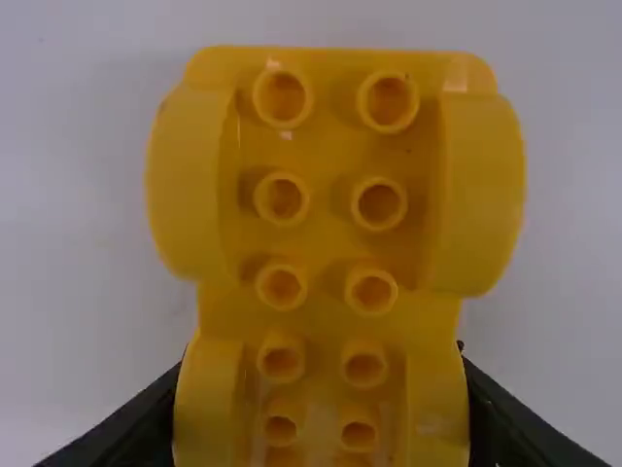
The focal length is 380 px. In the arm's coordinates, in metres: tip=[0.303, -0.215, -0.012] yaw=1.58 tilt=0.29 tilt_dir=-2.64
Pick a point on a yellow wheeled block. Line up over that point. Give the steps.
Yellow wheeled block: at (335, 175)
Where the gripper would land: (321, 375)
Offset right in the image ~ 0.004 m
Offset up in the image ~ 0.050 m
Image right, in the arm's axes = (cos(yaw), sin(yaw)) = (cos(1.58), sin(1.58)) = (-0.009, 1.000)
Image up, in the arm's axes = (-sin(yaw), cos(yaw)) = (-1.000, -0.009)
Move = offset right * image right + offset up * image up = 0.004 * (-0.009, 1.000) + 0.050 * (-1.000, -0.009) = (-0.050, 0.004) m
Target = tip + move = (0.303, -0.215) + (-0.050, 0.004) = (0.253, -0.211) m
Distance to move = sqrt((-0.050)**2 + 0.004**2) = 0.050 m
Already lined up (within 0.02 m)? 0.050 >= 0.02, so no
